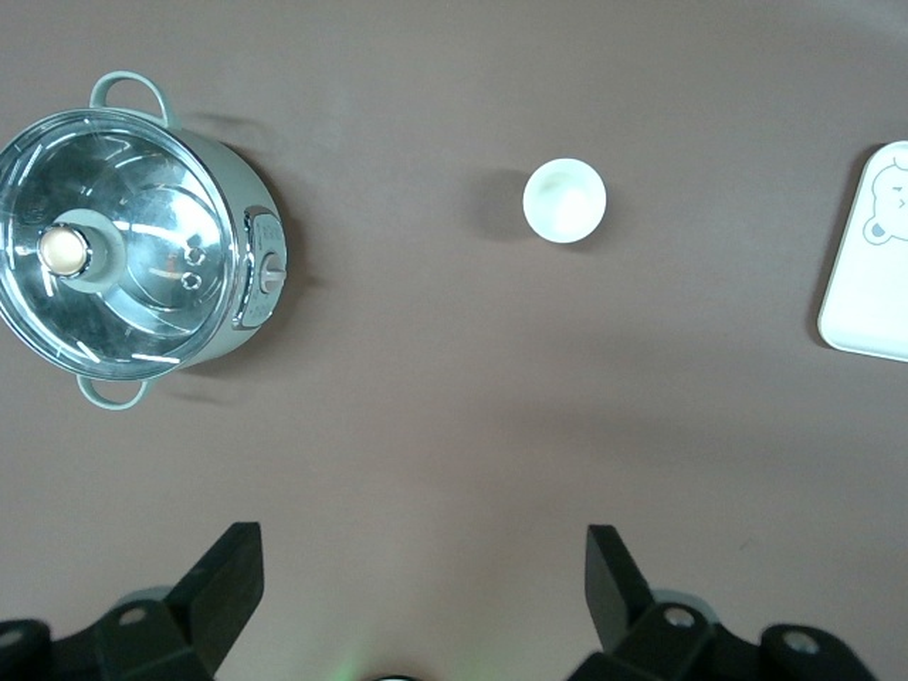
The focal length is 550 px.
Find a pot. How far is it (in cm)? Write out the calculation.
Location: (144, 248)
Opposite edges: (8, 322), (244, 161)
Apparent span = √((244 - 8)² + (322 - 161)²) = 286 px
Actual span ≈ 26.6 cm
Depth = focal length · actual span / apparent span = 550 · 26.6 / 286 = 51.2 cm
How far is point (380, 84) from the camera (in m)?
0.58
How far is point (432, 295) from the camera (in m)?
0.62
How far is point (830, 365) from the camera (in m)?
0.61
